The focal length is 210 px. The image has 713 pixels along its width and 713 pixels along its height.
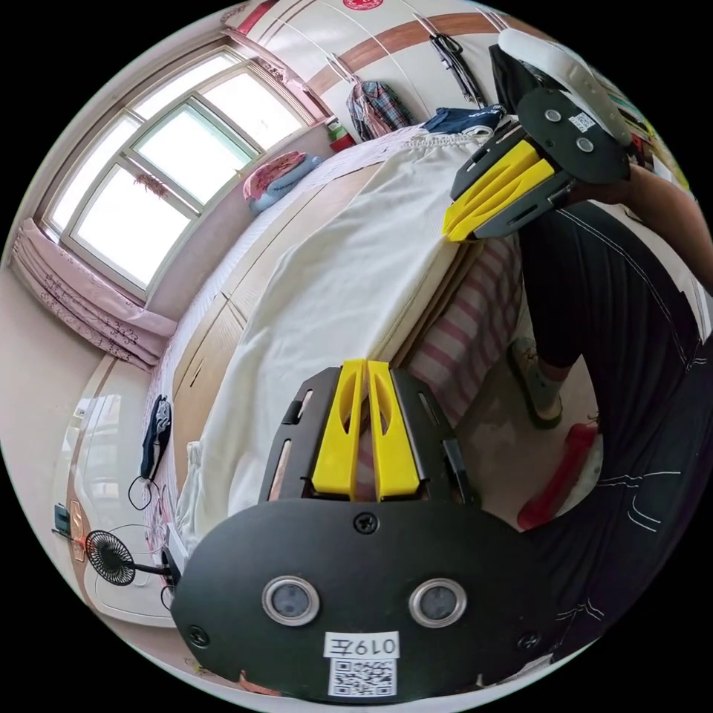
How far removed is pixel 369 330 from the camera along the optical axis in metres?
0.346

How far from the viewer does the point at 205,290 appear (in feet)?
6.003

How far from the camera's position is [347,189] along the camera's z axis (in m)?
0.737

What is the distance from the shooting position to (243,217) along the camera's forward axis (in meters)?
2.204

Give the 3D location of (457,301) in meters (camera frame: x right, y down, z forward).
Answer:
(0.178, -0.110, 0.345)

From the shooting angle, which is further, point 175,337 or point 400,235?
point 175,337

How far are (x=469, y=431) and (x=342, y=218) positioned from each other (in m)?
1.100

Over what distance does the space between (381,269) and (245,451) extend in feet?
1.570

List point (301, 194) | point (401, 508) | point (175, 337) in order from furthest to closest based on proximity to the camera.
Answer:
point (175, 337) > point (301, 194) > point (401, 508)

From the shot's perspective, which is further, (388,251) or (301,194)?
(301,194)

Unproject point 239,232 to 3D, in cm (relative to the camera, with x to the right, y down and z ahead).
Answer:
(-163.0, -178.4, 225.8)

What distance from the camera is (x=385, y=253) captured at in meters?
0.406

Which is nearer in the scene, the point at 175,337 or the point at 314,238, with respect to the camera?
the point at 314,238

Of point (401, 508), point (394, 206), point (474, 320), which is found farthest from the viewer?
point (394, 206)

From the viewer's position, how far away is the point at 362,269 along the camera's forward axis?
422mm

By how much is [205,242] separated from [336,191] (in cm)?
241.5

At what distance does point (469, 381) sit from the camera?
42.8 centimetres

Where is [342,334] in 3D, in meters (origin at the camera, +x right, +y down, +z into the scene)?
(-0.030, -0.051, 0.378)

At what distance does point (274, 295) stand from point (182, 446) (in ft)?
2.410

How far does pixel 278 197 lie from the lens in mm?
1821

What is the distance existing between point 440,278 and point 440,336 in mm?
97

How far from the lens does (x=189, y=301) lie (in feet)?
7.158

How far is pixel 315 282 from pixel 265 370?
241mm
